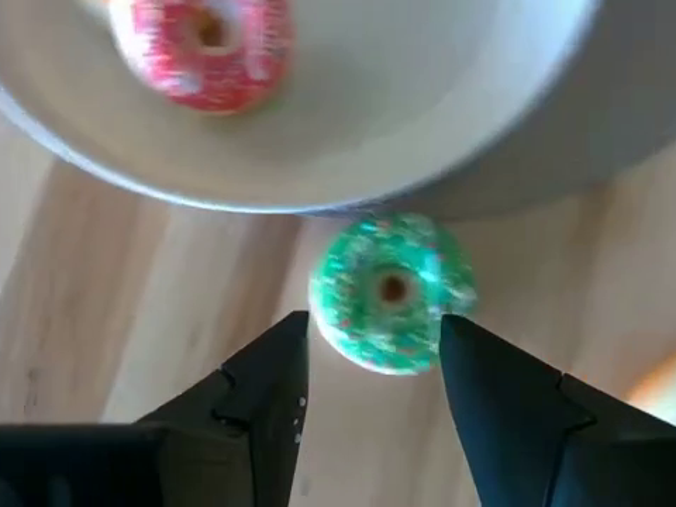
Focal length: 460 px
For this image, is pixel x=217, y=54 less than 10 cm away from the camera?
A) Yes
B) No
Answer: B
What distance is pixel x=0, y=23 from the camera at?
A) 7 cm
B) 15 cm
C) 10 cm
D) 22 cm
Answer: B
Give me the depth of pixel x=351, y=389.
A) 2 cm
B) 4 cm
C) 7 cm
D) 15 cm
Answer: D
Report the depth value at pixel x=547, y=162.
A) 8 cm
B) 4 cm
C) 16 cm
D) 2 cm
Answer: C
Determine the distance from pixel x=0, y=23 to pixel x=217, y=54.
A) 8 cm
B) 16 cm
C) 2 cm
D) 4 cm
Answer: A
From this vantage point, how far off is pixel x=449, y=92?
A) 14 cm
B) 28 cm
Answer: A
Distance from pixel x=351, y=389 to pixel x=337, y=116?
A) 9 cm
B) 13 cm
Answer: A
